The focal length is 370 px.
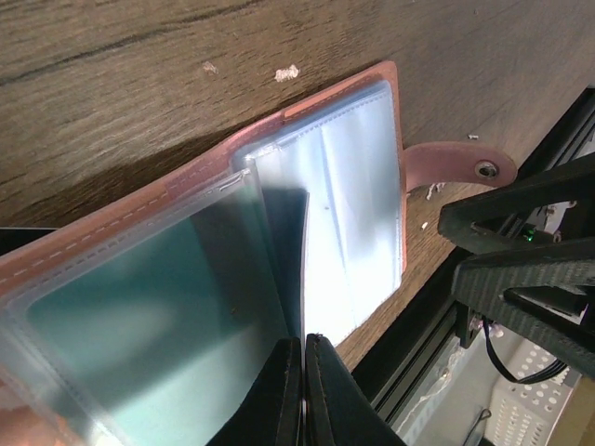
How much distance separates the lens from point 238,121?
9.8 centimetres

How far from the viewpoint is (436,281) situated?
257 millimetres

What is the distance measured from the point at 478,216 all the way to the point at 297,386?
0.421 feet

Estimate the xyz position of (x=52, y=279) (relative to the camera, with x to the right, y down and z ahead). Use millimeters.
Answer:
(-47, 10, 68)

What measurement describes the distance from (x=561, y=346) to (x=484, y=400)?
492 mm

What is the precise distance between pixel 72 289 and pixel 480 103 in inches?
8.62

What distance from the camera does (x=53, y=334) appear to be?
2.77 inches

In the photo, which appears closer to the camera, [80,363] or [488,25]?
[80,363]

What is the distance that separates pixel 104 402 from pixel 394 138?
0.408 ft

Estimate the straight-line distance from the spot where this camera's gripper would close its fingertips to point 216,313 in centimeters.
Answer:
2.6

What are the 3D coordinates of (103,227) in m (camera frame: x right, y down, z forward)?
(-0.040, 0.000, 0.074)

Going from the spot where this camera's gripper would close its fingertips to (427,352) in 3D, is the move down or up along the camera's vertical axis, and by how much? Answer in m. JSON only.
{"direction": "down", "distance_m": 0.061}

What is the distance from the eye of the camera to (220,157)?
0.304 feet

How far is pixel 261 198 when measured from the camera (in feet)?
0.324

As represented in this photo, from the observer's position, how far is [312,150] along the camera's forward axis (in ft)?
0.361

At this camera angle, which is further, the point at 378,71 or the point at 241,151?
the point at 378,71

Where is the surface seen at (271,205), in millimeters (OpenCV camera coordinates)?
(-8, -6, 103)

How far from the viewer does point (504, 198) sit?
15.5 centimetres

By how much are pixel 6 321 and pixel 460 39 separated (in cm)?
19.7

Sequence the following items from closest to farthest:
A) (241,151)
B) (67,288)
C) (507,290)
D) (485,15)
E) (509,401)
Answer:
(67,288), (241,151), (507,290), (485,15), (509,401)

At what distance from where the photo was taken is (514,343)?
566 mm

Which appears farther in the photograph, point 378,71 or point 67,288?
point 378,71

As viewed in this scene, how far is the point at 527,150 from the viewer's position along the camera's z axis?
12.29 inches

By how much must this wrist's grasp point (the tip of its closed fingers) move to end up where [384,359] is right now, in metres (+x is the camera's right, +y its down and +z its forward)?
(0.053, 0.052, 0.141)

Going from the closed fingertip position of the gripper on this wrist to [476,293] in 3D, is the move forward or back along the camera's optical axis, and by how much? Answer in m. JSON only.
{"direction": "forward", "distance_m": 0.032}

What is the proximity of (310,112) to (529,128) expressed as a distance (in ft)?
0.856

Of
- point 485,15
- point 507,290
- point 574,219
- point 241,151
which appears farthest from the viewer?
point 485,15
